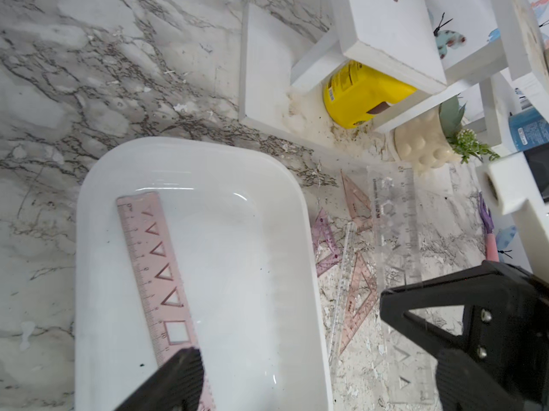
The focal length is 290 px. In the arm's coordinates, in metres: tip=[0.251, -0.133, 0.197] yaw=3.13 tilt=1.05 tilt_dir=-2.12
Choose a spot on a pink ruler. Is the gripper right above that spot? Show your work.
Pink ruler: pixel (170, 324)
Where the gripper would land: (161, 339)
Gap right in the picture ≈ 0.004 m
Gap up in the picture ≈ 0.011 m
Picture right, in the arm's axes = (cos(yaw), sin(yaw)) = (cos(3.13), sin(3.13)) = (-1.000, 0.012)
Picture up, in the arm's axes = (-sin(yaw), cos(yaw)) = (-0.012, -1.000)
Move = gap right × picture right + gap up × picture up = 0.004 × (-1.000, 0.012) + 0.011 × (-0.012, -1.000) = (-0.004, -0.011) m
New position = tip + move = (0.251, -0.133) + (-0.004, -0.011) = (0.247, -0.144) m
Length of the move = √((-0.004)² + (-0.011)²) = 0.012 m
Lined up (within 0.02 m)? 0.012 < 0.02, so yes
